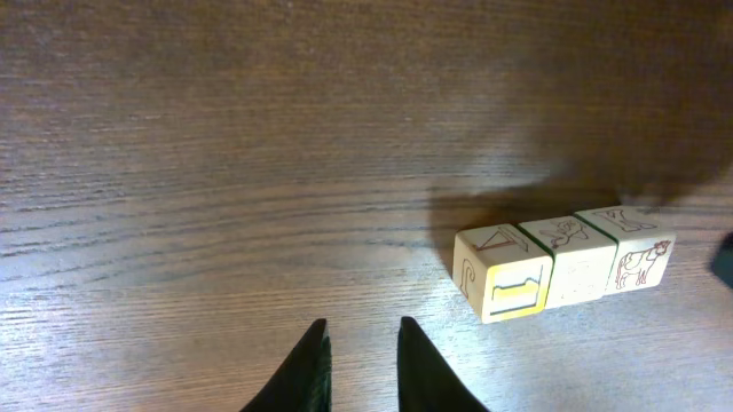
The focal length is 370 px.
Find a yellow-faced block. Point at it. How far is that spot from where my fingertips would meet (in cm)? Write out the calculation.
Where the fingertips would meet: at (363, 338), depth ≈ 9.5 cm
Yellow-faced block: at (502, 264), depth ≈ 14.9 cm
Forward = object depth - fingertip depth = 14.9 - 9.5 = 5.4 cm
Right of the fingertips ≈ 5.5 cm
Down from the fingertips ≈ -1.0 cm
Straight-line distance = √(forward² + right² + down²) = √(5.4² + 5.5² + (-1.0)²) = 7.8 cm
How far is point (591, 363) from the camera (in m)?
0.24
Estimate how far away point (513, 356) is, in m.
0.22
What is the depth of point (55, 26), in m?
0.11
